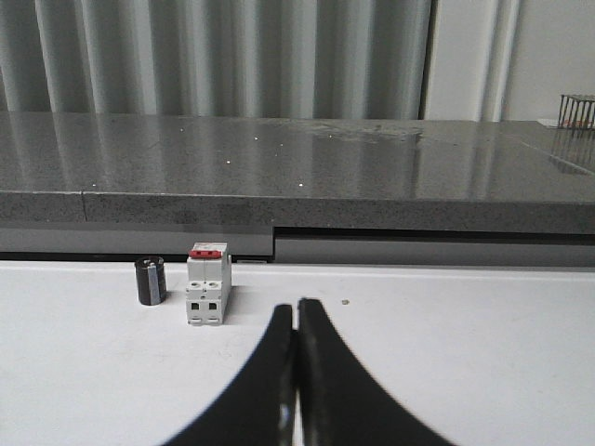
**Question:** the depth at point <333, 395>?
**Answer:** roughly 7.3 centimetres

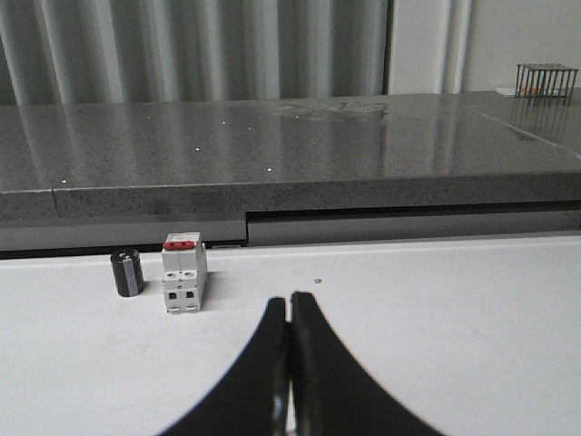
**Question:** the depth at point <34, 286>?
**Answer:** roughly 52.6 centimetres

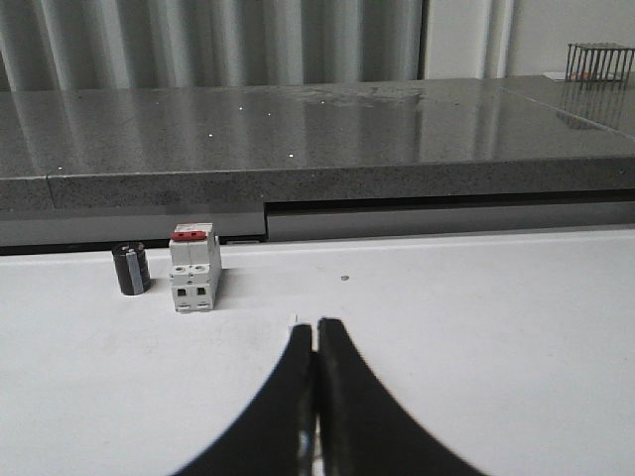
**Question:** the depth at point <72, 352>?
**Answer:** roughly 41.3 centimetres

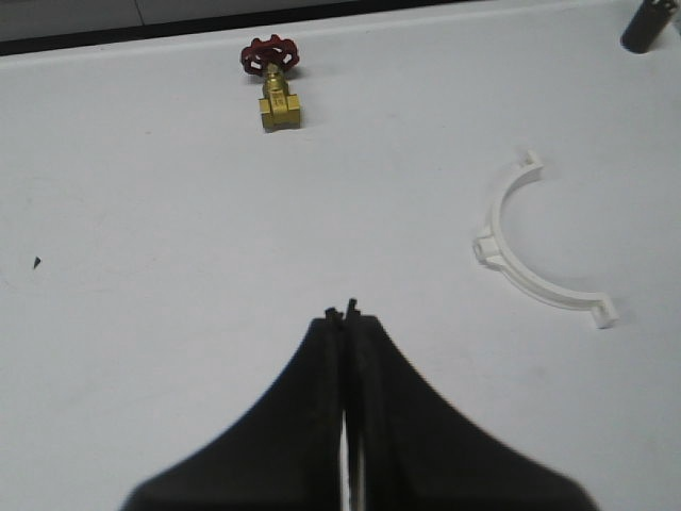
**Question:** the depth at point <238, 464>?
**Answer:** roughly 6.4 centimetres

